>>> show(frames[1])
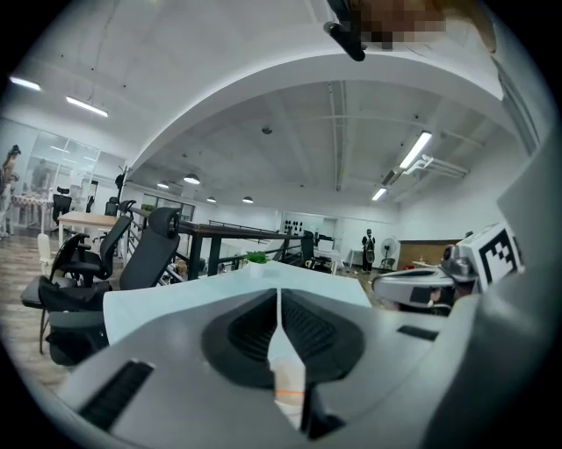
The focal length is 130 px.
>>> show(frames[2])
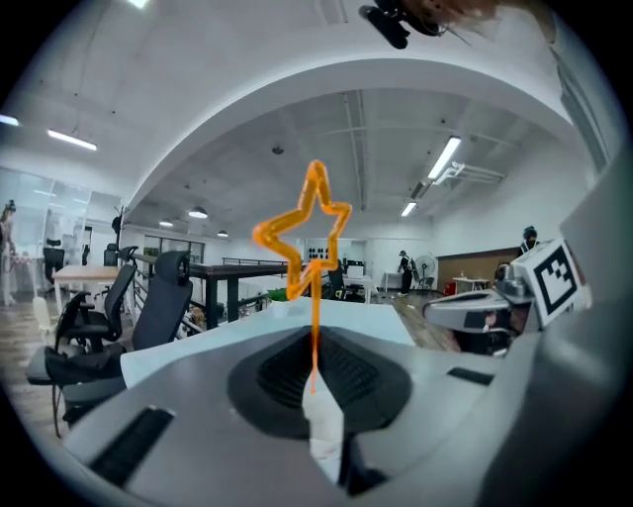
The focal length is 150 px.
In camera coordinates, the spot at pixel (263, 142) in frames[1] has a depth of 3.42 m.
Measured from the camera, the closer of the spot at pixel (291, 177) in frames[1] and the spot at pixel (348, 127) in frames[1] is the spot at pixel (348, 127) in frames[1].
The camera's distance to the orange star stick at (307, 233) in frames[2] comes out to 5.42 m.
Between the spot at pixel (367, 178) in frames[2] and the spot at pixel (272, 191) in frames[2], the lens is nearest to the spot at pixel (367, 178) in frames[2].
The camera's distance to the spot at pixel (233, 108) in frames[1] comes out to 2.27 m.
